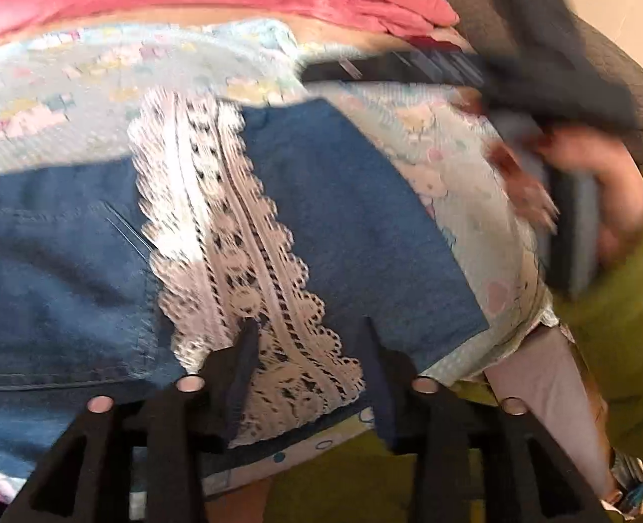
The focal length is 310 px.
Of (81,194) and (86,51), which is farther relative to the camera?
(86,51)

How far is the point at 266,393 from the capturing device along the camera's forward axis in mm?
115

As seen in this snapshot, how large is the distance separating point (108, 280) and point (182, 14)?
59.9cm

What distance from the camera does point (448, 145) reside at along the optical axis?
340 mm

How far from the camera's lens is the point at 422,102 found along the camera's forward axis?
395 millimetres

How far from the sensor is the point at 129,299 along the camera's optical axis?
0.114 meters

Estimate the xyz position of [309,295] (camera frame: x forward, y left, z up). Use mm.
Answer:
(147, 6, -16)

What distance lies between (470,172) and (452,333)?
0.220 meters

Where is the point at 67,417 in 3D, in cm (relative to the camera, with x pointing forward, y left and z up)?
(6.9, 8.8, -5.6)

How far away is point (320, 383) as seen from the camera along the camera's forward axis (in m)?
0.126

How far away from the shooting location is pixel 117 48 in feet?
0.848

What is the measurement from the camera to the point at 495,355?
0.877 feet

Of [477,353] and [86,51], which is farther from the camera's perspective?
[86,51]

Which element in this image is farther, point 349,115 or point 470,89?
point 349,115

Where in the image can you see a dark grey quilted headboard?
(631,84)

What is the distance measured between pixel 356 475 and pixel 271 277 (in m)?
0.155

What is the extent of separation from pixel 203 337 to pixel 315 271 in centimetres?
6.6

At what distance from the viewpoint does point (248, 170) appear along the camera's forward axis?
173mm
